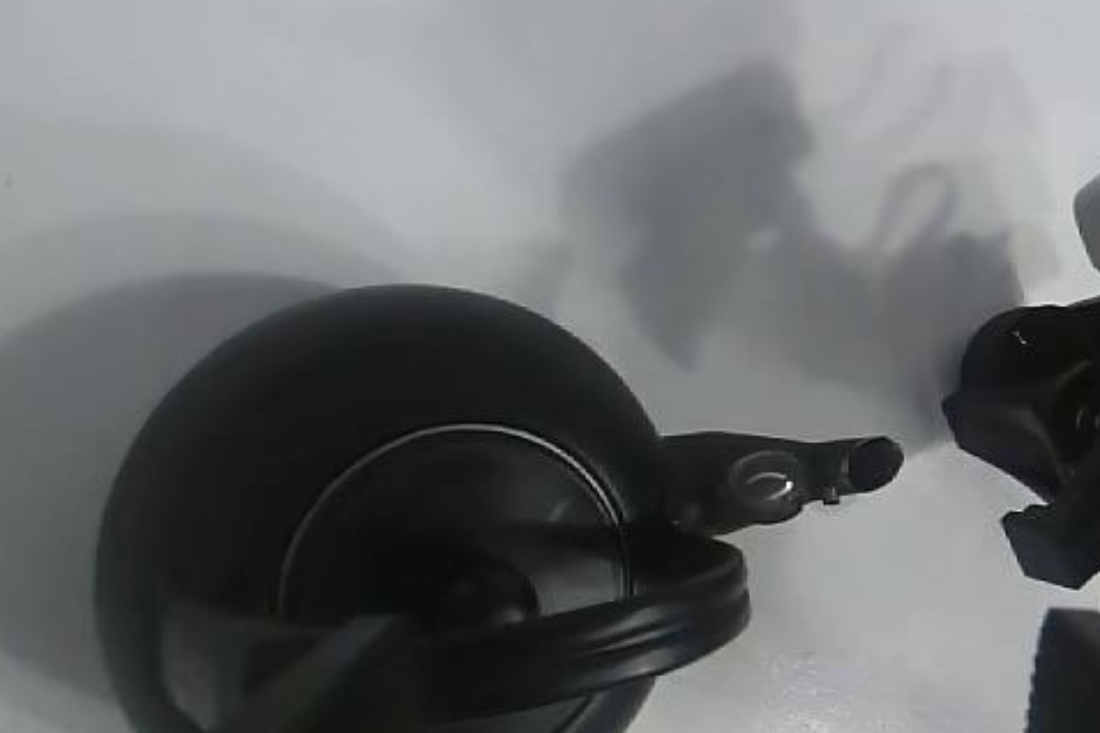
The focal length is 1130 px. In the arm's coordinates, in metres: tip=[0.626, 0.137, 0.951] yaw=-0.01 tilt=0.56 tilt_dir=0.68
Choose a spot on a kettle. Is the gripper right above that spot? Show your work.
Kettle: pixel (367, 538)
Spot straight below the gripper: (440, 540)
Gap right in the image ≈ -0.014 m
Gap up in the image ≈ 0.001 m
Image right, in the arm's axes = (cos(yaw), sin(yaw)) = (cos(-0.01), sin(-0.01)) = (1.000, -0.010)
Image up, in the arm's axes = (-sin(yaw), cos(yaw)) = (0.010, 1.000)
Move = gap right × image right + gap up × image up = -0.014 × (1.000, -0.010) + 0.001 × (0.010, 1.000) = (-0.014, 0.001) m
Target = tip + move = (0.626, 0.137) + (-0.014, 0.001) = (0.612, 0.138) m
Distance to move = √((-0.014)² + 0.001²) = 0.014 m
Lined up (within 0.02 m)? 0.014 < 0.02, so yes
